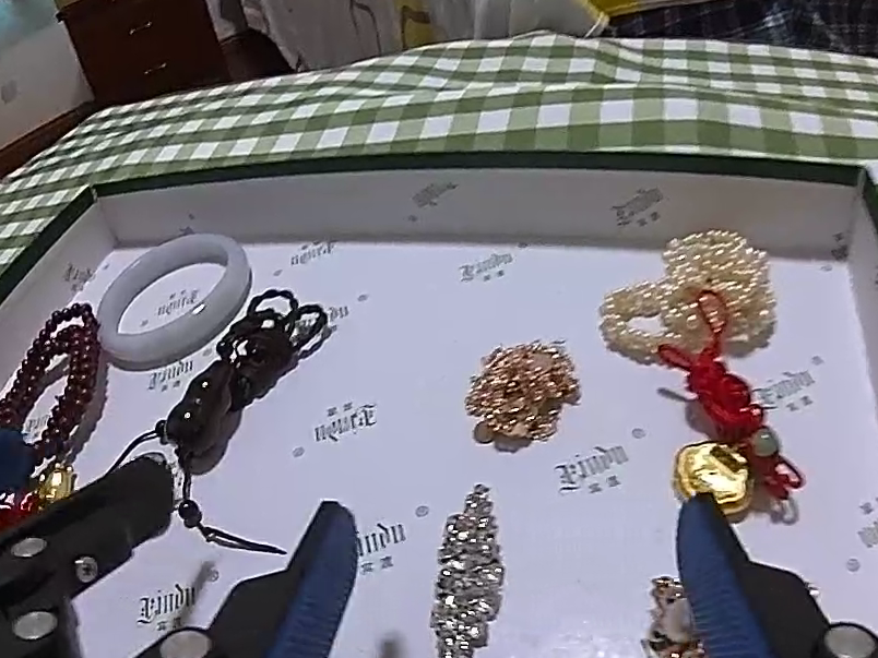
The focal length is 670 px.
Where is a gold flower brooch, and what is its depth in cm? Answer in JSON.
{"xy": [522, 387], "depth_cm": 18.1}
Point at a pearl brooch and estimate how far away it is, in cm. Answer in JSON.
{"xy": [675, 654], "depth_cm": 12.5}
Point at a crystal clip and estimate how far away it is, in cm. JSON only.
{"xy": [463, 583], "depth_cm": 14.8}
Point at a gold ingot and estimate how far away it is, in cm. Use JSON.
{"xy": [714, 467], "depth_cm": 15.3}
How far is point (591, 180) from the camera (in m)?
0.216
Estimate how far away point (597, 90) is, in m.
0.294
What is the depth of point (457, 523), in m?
0.159
